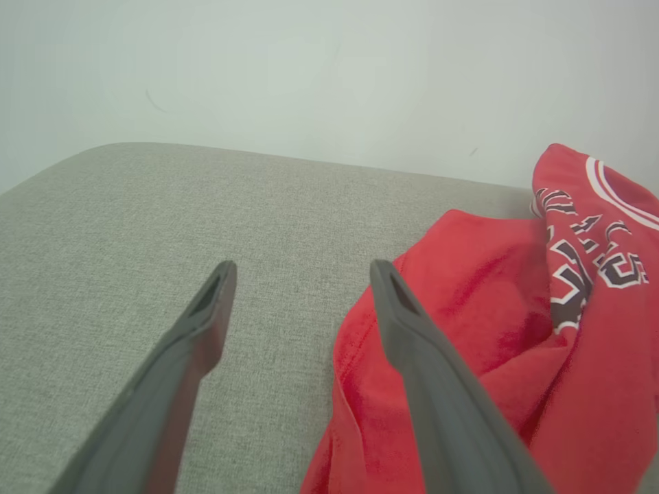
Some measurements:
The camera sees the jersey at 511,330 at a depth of 21.2 cm.
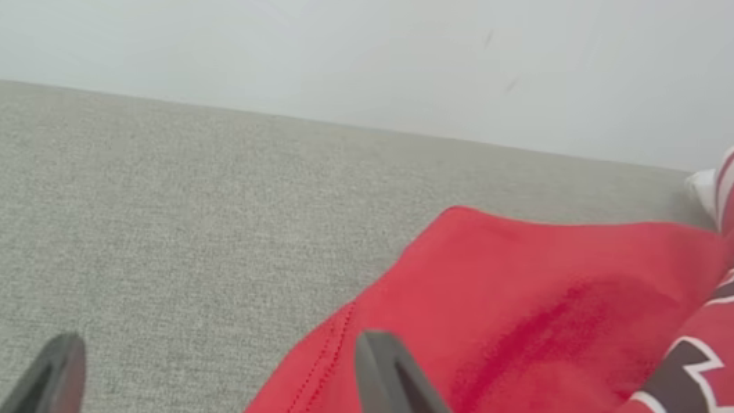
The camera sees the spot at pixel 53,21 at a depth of 56.1 cm.
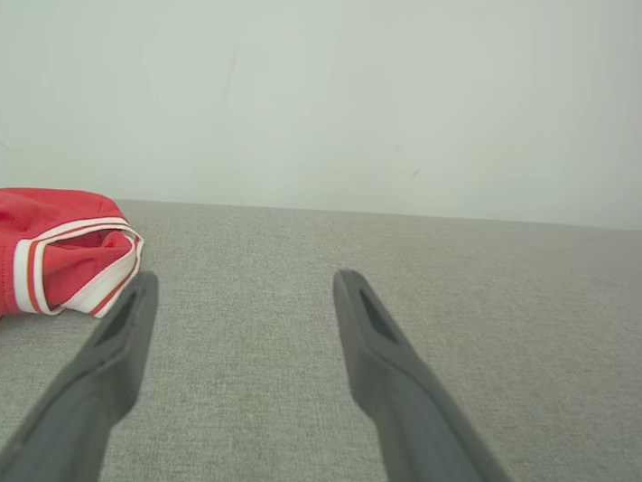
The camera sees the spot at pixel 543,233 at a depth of 51.8 cm.
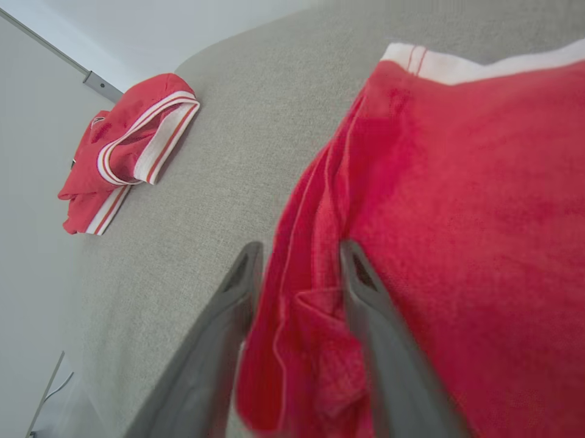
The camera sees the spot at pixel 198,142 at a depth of 31.1 cm.
